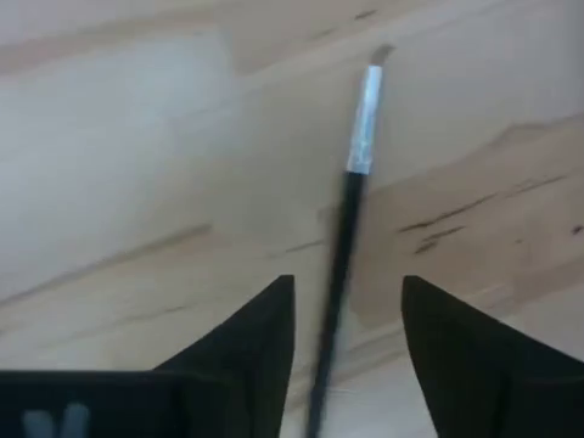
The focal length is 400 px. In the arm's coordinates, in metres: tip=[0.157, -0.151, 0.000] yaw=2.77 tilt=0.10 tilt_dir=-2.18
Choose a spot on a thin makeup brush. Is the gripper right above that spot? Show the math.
Thin makeup brush: at (360, 156)
Going straight down, the gripper lands at: (344, 268)
Gap right in the picture ≈ 0.004 m
Gap up in the picture ≈ 0.035 m
Picture right, in the arm's axes = (cos(yaw), sin(yaw)) = (cos(2.77), sin(2.77)) = (-0.932, 0.363)
Picture up, in the arm's axes = (-sin(yaw), cos(yaw)) = (-0.363, -0.932)
Move = gap right · picture right + gap up · picture up = 0.004 · (-0.932, 0.363) + 0.035 · (-0.363, -0.932) = (-0.016, -0.031) m
New position = tip + move = (0.157, -0.151) + (-0.016, -0.031) = (0.141, -0.182) m
Length of the move = √((-0.016)² + (-0.031)²) = 0.035 m
Lined up (within 0.02 m)? 0.035 ≥ 0.02, so no
